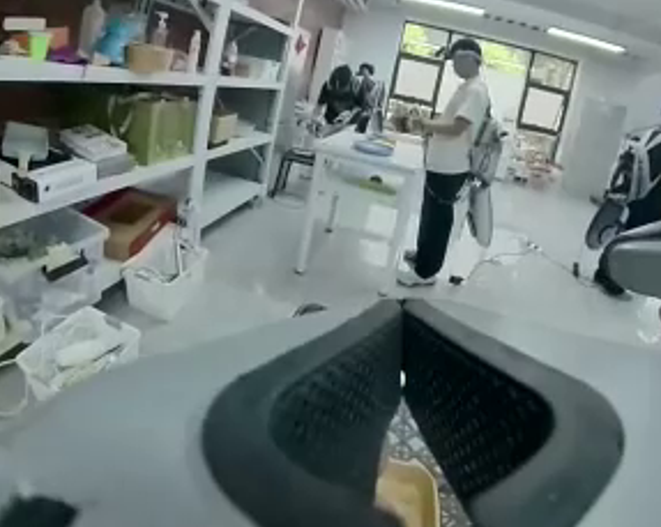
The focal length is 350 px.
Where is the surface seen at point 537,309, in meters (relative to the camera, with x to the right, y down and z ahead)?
(1.313, 0.377, 2.119)

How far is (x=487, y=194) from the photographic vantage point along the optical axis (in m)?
1.96

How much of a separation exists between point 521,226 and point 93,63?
371.8 cm

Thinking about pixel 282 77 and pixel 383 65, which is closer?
pixel 282 77

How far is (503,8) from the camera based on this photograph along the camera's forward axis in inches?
128.53

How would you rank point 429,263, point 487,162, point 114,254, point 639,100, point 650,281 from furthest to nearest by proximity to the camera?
1. point 639,100
2. point 429,263
3. point 487,162
4. point 114,254
5. point 650,281

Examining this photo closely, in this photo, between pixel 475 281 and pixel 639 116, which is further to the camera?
pixel 639 116

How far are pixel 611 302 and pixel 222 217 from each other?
2952mm

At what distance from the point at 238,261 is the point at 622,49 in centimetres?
533.9

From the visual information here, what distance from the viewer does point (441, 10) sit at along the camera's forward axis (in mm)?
3637

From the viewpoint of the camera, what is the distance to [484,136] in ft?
5.78

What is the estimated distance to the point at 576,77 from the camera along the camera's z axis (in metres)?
3.57

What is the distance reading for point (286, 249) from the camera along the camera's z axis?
7.946ft

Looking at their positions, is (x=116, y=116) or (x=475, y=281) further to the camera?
(x=475, y=281)

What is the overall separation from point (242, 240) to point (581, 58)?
4893 millimetres

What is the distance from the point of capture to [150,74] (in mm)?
1244

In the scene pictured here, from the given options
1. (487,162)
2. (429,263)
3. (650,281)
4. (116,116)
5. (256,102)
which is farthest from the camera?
(256,102)

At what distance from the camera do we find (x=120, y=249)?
1.56 meters

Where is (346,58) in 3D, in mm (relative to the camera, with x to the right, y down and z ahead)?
(151, -2877, 4384)

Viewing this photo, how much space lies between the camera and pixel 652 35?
2.63m

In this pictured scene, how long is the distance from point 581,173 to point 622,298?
2.89 metres

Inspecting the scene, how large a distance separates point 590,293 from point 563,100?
313.0 centimetres

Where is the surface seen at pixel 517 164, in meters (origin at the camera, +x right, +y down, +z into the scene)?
(2.635, -1.276, 4.357)
